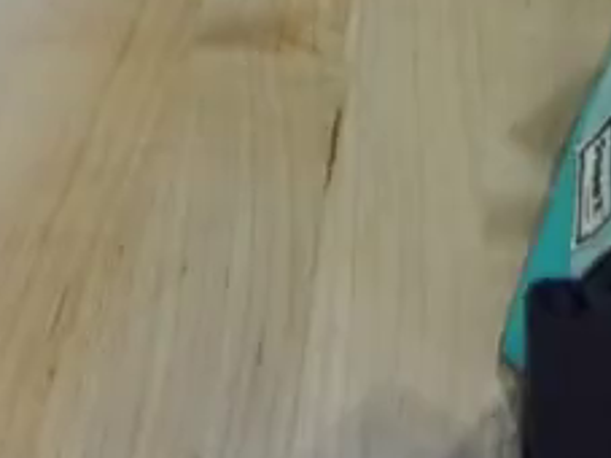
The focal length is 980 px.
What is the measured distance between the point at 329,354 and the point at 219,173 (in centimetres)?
6.5

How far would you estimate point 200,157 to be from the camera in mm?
291

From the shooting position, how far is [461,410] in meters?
0.249

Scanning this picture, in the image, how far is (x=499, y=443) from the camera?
0.245 m

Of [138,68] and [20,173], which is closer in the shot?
[20,173]

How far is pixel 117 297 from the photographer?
0.873 feet

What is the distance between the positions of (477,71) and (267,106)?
0.069 meters

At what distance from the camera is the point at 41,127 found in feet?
0.968

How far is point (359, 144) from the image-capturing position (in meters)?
0.296

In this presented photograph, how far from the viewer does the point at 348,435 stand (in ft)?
0.806

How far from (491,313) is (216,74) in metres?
0.113

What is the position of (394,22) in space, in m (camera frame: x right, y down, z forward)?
(0.029, -0.069, 0.325)

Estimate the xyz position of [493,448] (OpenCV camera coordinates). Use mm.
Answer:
(47, 55, 244)

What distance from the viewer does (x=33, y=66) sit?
0.308 metres

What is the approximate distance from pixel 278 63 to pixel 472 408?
0.415 ft

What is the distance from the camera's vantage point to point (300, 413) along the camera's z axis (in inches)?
9.80

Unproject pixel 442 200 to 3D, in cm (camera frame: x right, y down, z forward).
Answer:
(4.0, -0.8, 28.5)

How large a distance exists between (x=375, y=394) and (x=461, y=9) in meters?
0.145

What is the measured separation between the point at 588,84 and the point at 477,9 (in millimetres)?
48
